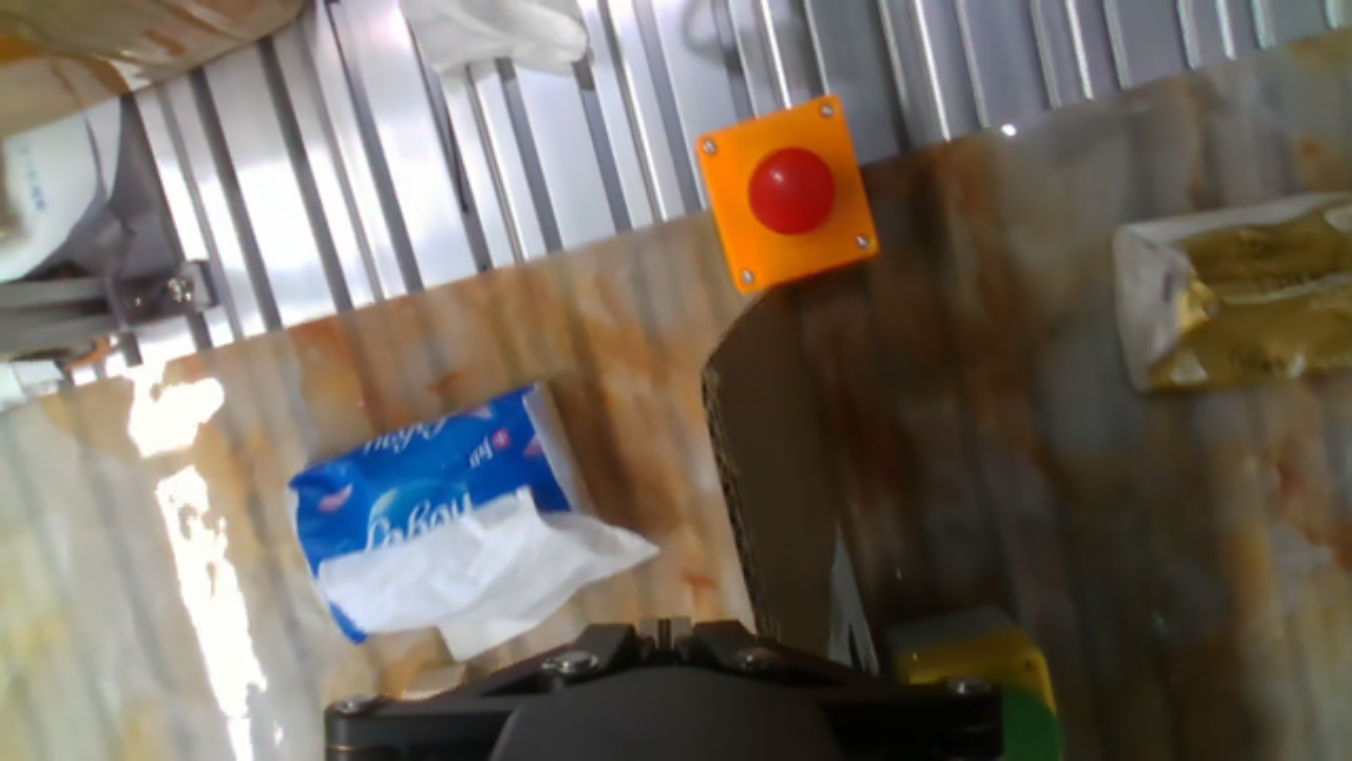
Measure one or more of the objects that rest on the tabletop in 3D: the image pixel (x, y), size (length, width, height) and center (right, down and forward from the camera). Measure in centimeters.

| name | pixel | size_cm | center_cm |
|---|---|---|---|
| brown cardboard box | [780, 491] | [11.4, 5.5, 28.6] | [4.3, 2.5, 39.1] |
| blue tissue pack | [391, 489] | [13.7, 6.2, 5.5] | [-13.1, 5.3, 51.0] |

